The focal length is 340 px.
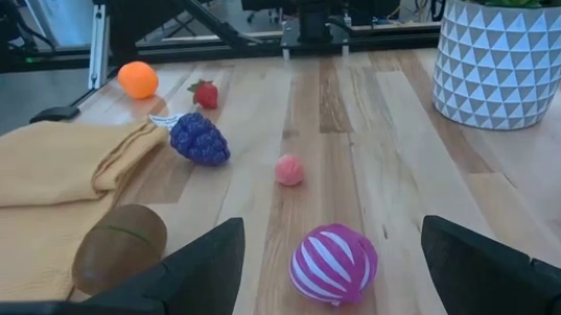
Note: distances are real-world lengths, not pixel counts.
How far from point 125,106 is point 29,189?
0.703 feet

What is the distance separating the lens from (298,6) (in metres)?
0.598

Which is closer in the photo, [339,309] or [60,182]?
[339,309]

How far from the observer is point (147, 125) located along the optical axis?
40.9cm

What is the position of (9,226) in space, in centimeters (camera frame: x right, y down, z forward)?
(-23.0, 6.0, 30.1)

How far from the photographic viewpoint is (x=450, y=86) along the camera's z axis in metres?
0.369

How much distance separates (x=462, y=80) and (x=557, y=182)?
13.5cm

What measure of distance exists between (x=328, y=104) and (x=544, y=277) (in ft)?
1.327

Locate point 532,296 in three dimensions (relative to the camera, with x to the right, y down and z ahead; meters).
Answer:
(0.046, 0.025, 0.058)

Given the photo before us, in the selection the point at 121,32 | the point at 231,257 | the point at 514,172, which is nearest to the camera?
the point at 231,257

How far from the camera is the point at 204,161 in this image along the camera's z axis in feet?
1.145

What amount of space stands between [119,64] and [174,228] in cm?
48.2

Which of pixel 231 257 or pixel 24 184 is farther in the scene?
pixel 24 184

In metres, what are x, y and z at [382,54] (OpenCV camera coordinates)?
(0.183, -0.183, 0.601)

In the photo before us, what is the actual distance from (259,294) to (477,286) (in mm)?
175

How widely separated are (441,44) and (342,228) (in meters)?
0.286

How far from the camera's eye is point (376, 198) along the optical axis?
0.955 ft

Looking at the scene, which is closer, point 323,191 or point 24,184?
point 323,191

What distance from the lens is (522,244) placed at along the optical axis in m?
0.234

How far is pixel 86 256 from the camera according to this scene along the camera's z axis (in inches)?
8.59

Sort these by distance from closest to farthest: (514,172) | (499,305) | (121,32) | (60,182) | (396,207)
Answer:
(499,305) < (396,207) < (514,172) < (60,182) < (121,32)

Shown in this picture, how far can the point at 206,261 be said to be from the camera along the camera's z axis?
0.075m

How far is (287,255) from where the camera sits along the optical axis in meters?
0.251
